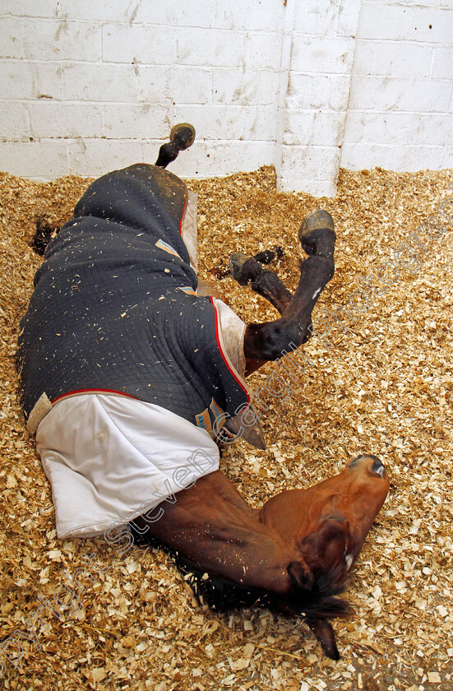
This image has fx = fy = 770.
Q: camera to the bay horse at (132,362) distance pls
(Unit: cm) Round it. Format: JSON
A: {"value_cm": 253}
